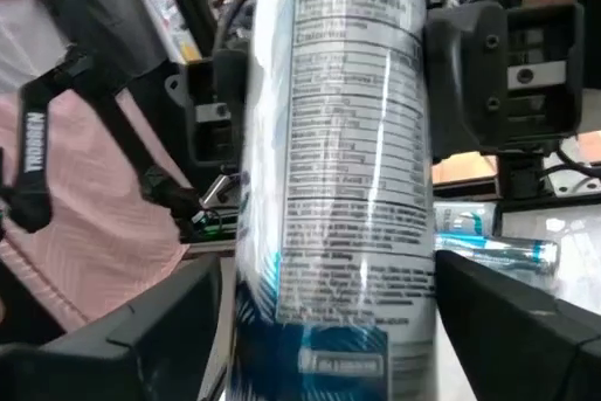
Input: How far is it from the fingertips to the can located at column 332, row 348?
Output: 1.2 in
